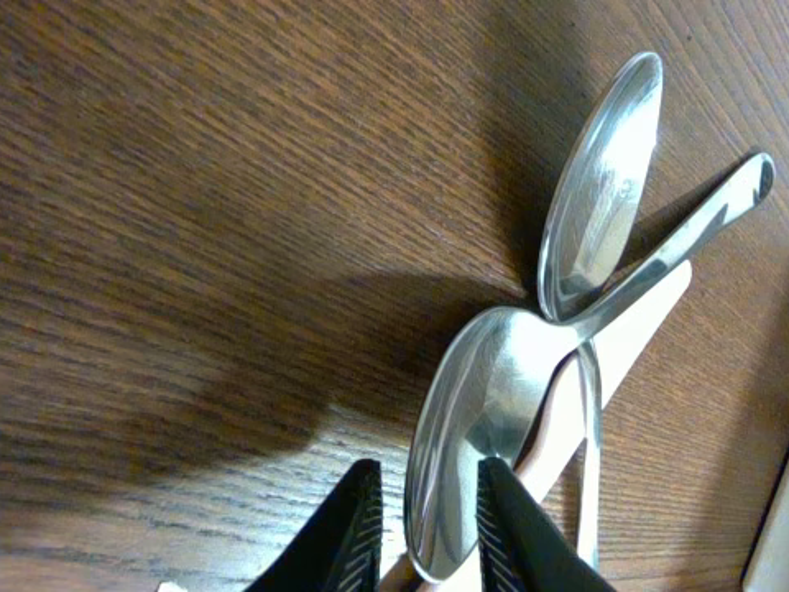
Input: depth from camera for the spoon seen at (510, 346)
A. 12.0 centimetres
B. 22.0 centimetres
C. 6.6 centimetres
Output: A
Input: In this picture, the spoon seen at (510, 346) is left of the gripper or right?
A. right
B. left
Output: A
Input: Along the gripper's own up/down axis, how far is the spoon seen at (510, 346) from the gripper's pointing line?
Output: 0.9 centimetres up.
